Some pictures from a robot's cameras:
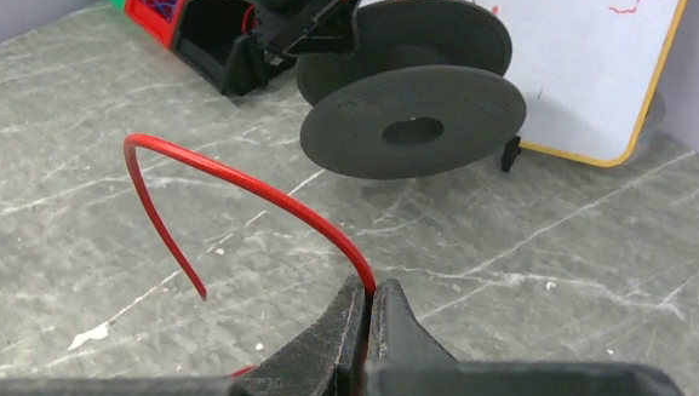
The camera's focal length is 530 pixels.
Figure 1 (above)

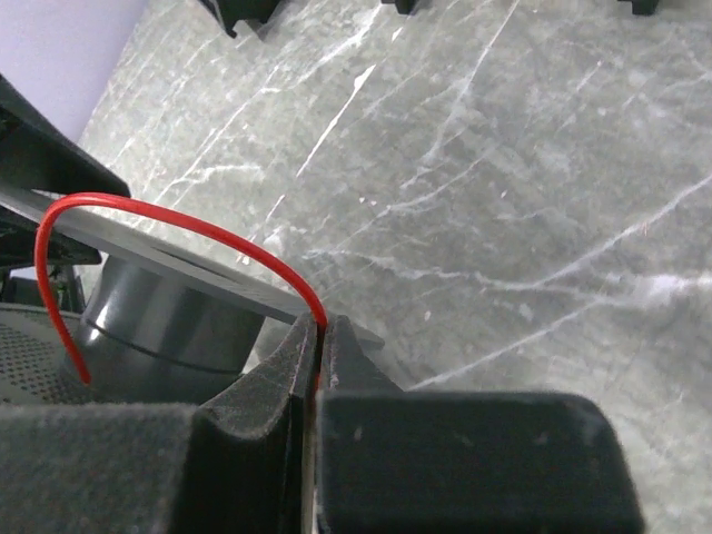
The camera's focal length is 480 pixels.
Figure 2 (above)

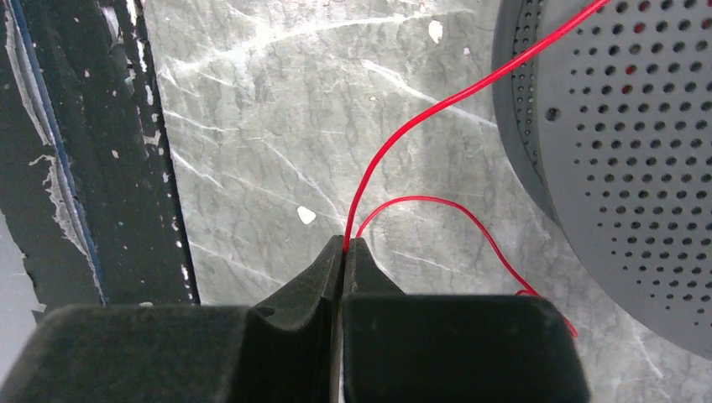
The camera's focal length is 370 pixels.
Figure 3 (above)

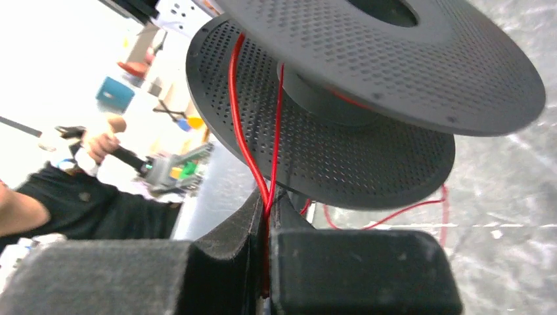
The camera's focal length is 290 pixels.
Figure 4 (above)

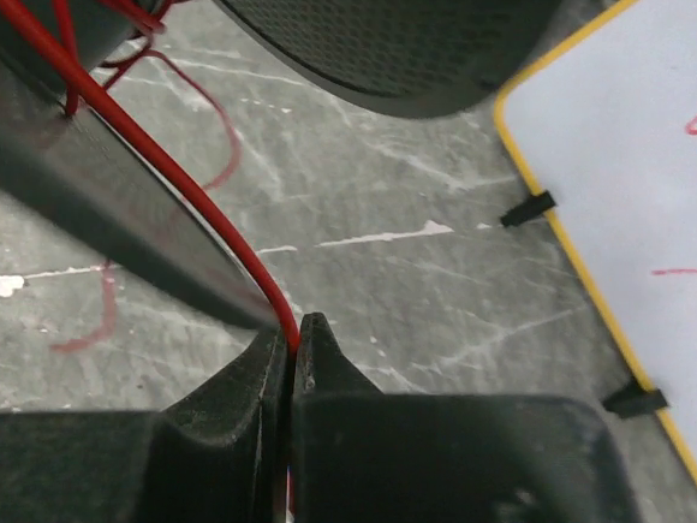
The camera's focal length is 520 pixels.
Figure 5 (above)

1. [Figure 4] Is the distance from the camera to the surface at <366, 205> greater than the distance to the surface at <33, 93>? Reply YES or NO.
NO.
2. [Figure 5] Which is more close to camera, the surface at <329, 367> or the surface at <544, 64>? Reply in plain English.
the surface at <329, 367>
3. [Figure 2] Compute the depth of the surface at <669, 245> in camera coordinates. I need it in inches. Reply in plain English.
Depth: 7.8 in.
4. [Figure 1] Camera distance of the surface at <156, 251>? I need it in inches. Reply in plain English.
Roughly 21.0 in from the viewpoint.
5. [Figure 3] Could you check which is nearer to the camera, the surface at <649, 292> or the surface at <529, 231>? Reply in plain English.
The surface at <649, 292>, I think.
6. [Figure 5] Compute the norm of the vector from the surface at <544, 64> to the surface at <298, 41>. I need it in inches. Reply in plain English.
9.7 in
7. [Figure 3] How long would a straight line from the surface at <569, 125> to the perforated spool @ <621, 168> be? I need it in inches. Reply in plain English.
0.7 in or so.
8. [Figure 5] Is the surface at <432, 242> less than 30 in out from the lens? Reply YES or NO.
YES.
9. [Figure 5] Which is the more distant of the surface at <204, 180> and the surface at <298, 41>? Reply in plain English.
the surface at <204, 180>
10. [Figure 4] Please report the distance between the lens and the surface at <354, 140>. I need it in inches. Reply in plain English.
Its depth is about 7.0 in.
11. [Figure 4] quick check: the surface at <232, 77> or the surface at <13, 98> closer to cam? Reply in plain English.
It looks like the surface at <232, 77> is nearer.
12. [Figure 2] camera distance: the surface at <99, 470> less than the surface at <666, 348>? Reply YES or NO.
YES.
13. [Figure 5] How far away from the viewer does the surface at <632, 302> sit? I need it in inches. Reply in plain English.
Looks like 14.0 in.
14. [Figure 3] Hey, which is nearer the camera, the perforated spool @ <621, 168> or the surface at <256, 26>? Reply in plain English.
That's the perforated spool @ <621, 168>.
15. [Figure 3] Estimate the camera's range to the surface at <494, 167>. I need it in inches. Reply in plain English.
Close to 6.6 in.
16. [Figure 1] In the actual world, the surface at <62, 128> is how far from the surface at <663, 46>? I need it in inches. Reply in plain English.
I'd say 26.0 in.
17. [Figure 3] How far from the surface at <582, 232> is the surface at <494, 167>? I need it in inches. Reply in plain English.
2.7 in
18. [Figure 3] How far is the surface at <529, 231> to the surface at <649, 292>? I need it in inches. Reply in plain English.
Approximately 2.8 in.
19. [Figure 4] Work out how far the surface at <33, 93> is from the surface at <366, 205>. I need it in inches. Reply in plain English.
Around 120.0 in.
